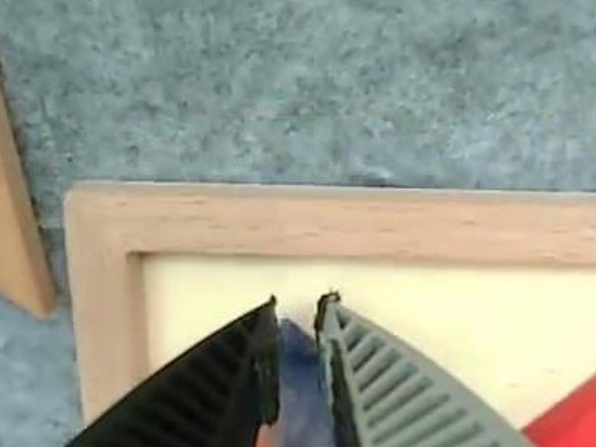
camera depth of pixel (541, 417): 13.6 centimeters
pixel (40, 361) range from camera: 14.2 centimeters
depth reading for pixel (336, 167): 12.8 centimeters
